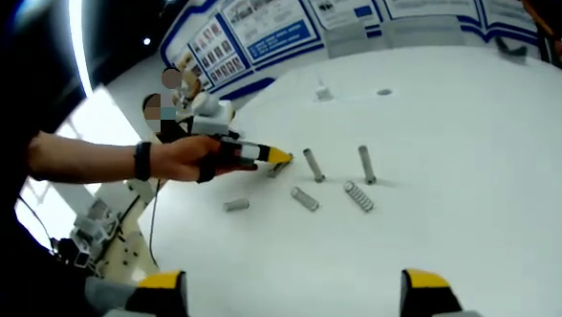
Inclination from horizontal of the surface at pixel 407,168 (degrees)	0
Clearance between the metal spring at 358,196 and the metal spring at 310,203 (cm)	3.8
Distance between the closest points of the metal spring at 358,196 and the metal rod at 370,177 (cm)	1.5
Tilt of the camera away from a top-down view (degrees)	60
